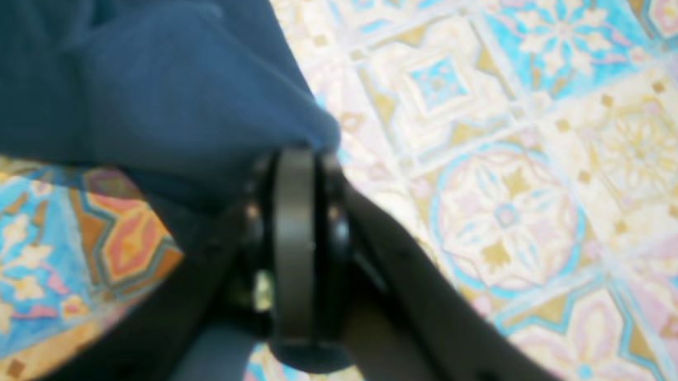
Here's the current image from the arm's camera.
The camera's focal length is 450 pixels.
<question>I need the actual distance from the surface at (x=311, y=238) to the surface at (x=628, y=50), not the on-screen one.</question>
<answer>My estimate is 29.2 centimeters.</answer>
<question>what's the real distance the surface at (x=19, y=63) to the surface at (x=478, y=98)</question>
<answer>It's about 24.9 centimeters.</answer>
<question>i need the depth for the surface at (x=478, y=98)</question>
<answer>I'd estimate 28.0 centimeters.</answer>
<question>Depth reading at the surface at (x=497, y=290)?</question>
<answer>Its depth is about 24.9 centimeters.</answer>
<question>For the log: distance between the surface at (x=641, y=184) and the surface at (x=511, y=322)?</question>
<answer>Roughly 11.4 centimeters.</answer>
